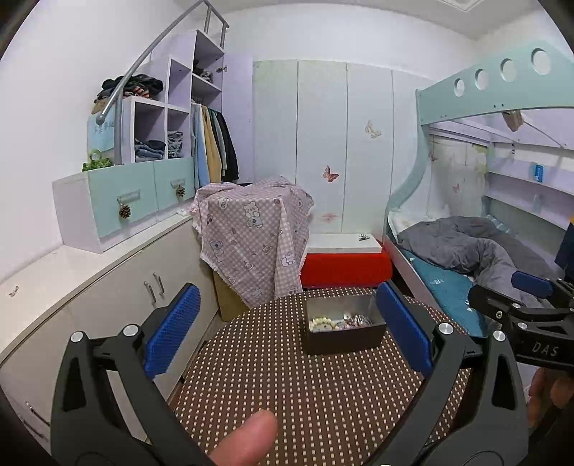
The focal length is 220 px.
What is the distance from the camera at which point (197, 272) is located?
109.3 cm

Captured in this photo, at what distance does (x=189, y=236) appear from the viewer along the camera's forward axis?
3.370 ft

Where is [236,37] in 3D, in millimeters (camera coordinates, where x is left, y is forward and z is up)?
(452, 1400, 1612)

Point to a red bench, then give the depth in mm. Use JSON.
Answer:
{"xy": [344, 267], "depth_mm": 1546}

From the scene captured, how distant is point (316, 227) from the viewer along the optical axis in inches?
72.65

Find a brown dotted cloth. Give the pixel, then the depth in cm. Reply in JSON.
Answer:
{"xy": [304, 386], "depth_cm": 28.0}

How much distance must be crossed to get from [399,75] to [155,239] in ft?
6.737

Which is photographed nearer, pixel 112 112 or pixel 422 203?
pixel 112 112

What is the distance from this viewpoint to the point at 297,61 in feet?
4.769

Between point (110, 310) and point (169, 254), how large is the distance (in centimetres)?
39.8

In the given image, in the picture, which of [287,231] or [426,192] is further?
[426,192]

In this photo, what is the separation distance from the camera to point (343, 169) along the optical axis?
5.544 feet

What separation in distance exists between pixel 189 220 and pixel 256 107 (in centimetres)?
109.5

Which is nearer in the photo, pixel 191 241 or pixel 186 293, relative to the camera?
pixel 186 293

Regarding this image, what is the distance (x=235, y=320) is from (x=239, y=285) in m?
0.777

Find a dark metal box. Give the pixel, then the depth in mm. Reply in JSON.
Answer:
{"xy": [343, 335], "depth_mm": 331}

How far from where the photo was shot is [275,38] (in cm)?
139.6

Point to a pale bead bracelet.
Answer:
[321, 321]

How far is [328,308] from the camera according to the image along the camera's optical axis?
1.381 ft

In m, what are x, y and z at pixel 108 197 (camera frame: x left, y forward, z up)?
(0.639, 0.593, 0.086)

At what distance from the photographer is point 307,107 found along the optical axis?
1.568m

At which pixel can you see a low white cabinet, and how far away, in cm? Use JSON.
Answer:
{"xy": [107, 283], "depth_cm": 48.9}
